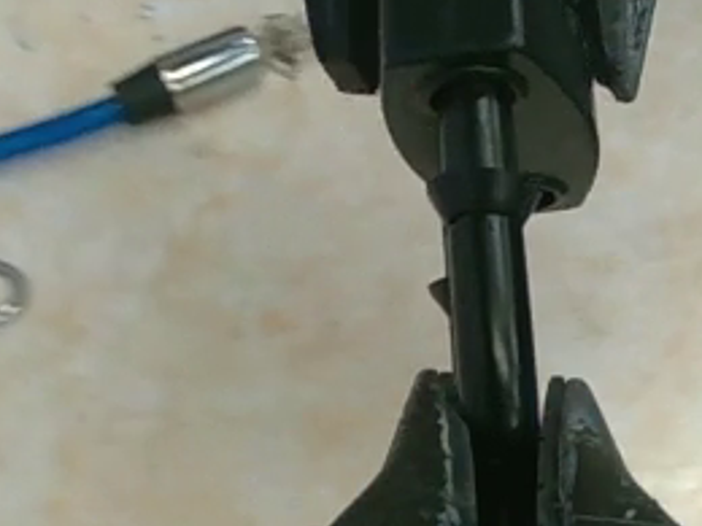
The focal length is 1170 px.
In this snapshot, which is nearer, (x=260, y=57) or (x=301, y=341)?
(x=301, y=341)

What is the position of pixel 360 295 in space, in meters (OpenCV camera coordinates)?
(0.005, 0.013, 0.463)

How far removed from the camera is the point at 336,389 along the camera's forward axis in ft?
1.460

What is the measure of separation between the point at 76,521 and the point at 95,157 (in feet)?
0.503

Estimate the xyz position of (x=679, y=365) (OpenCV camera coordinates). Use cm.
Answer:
(12.7, 4.0, 43.9)

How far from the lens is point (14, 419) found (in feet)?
1.469

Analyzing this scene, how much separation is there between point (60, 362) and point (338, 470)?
114 mm

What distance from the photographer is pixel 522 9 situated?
12.9 cm

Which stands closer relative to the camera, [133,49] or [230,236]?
[230,236]

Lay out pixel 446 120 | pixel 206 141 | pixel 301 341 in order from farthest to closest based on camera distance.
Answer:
pixel 206 141 → pixel 301 341 → pixel 446 120

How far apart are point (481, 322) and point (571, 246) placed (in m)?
0.345

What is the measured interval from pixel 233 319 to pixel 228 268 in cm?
2.3

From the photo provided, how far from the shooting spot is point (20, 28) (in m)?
0.536

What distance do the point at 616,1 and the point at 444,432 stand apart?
6.4cm

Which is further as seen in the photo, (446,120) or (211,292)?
(211,292)

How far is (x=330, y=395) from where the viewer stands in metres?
0.443

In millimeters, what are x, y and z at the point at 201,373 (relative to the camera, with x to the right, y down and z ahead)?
(-55, 42, 452)

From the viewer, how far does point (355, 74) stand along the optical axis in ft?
0.540

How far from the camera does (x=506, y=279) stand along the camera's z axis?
13.1 cm

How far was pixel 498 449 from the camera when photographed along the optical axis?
114 millimetres

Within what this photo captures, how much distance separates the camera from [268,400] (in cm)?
44.4

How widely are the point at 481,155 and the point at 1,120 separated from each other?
1.363ft

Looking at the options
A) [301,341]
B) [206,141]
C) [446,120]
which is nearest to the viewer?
[446,120]
